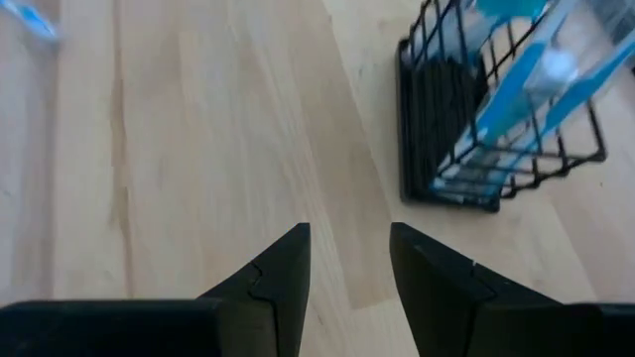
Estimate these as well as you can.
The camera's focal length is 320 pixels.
> Relative to my gripper, is the toothbrush near (32,18) on the left or the right? Format: JSON
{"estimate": "left"}
> Up or down in my own frame, to aim at the toothbrush near (32,18)? Format: JSON
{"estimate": "up"}
